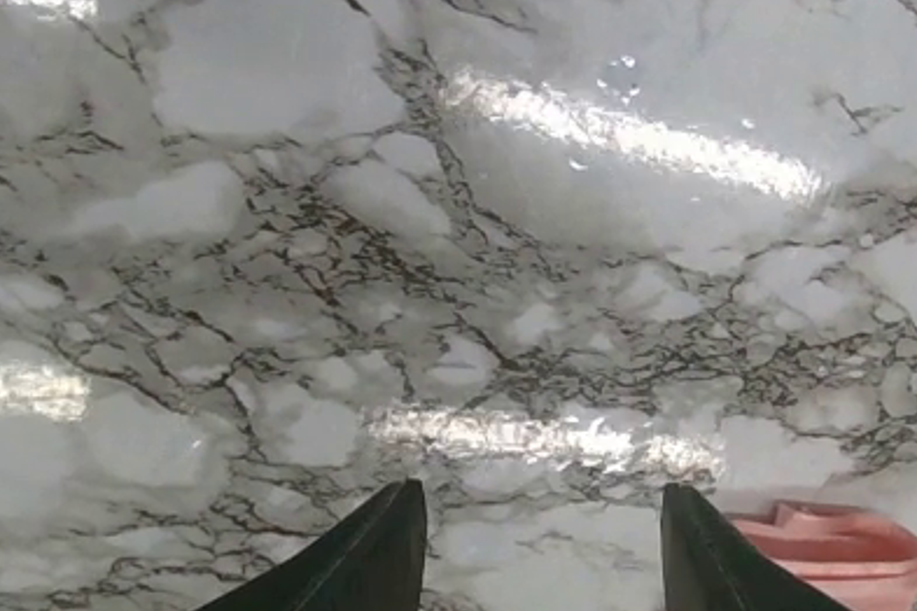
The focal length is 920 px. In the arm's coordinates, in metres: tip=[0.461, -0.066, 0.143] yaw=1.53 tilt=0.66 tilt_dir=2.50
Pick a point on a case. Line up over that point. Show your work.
Case: pixel (850, 544)
Spot straight below the gripper: (380, 321)
Offset right in the image ~ 0.156 m
Offset up in the image ~ -0.095 m
Image right, in the arm's axes = (cos(yaw), sin(yaw)) = (cos(1.53), sin(1.53)) = (0.041, 0.999)
Image up, in the arm's axes = (-sin(yaw), cos(yaw)) = (-0.999, 0.041)
Move = offset right * image right + offset up * image up = 0.156 * (0.041, 0.999) + (-0.095) * (-0.999, 0.041) = (0.101, 0.152) m
New position = tip + move = (0.461, -0.066) + (0.101, 0.152) = (0.562, 0.086) m
Distance to move = sqrt(0.101**2 + 0.152**2) = 0.182 m
Lined up to begin with (within 0.02 m)? 0.182 >= 0.02, so no
